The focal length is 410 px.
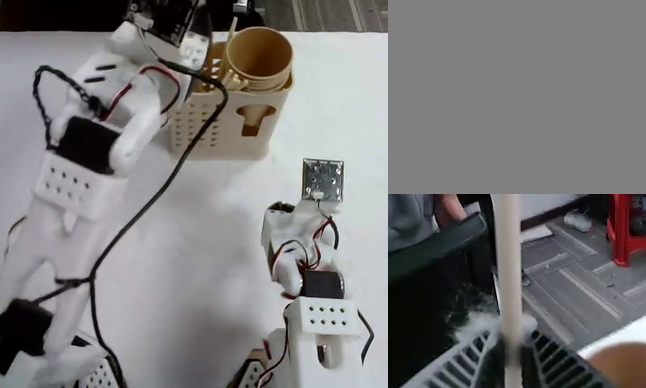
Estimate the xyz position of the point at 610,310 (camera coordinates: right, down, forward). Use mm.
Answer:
(390, 83, 1700)

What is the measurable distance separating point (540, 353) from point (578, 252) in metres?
2.039

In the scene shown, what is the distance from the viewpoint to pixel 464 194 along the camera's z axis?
72.37 inches

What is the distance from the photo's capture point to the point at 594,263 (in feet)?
6.587

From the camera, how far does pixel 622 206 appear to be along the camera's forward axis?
6.086 ft

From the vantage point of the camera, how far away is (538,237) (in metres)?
2.329

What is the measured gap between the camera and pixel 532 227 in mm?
2437

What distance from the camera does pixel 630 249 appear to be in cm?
193.8

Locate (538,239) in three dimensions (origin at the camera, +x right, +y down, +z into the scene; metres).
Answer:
(0.121, -0.294, 2.310)

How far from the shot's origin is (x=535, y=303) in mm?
1838

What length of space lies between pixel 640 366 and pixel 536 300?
1.583 metres

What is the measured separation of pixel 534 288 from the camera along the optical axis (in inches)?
76.22

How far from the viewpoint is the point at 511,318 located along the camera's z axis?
0.398ft

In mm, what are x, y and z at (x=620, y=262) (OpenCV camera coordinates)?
(502, -140, 1959)
